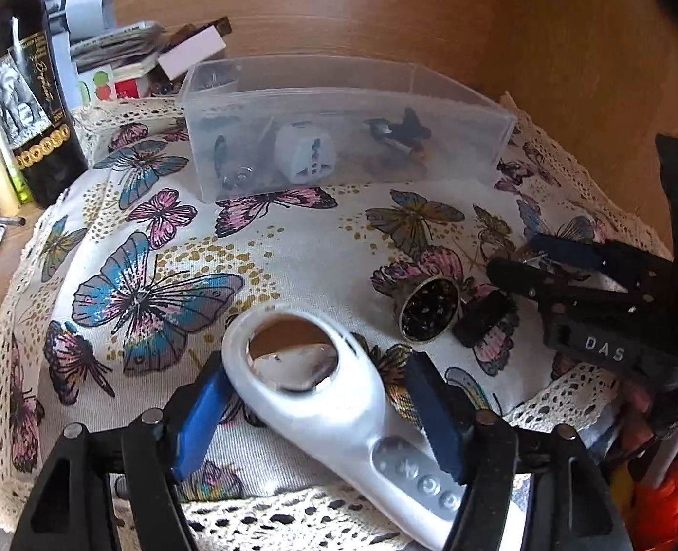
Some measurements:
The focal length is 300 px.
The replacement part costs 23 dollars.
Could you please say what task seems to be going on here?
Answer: A gripper seems to be picking up or handling a white device with a ring-shaped head.
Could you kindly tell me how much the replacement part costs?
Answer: 23 dollars
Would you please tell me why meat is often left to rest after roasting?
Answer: Resting helps the meat keep more of its juices when it is cut.
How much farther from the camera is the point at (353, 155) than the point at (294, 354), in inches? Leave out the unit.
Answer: 3.9
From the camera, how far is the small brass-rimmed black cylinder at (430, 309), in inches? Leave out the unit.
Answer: 5.1
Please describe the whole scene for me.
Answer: A white cloth printed with colourful butterflies and edged in lace is spread over a wooden surface. A clear plastic box with a few items inside stands at the back, with a dark bottle and a pile of papers to the left. Black and blue gripper jaws reach in around a white handheld device with a round opening, and another black gripper is on the right near a small metal-rimmed object.
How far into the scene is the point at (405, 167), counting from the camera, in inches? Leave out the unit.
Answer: 8.5
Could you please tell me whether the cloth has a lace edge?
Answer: Yes, it does.
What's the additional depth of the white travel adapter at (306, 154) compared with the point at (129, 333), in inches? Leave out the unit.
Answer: 2.6
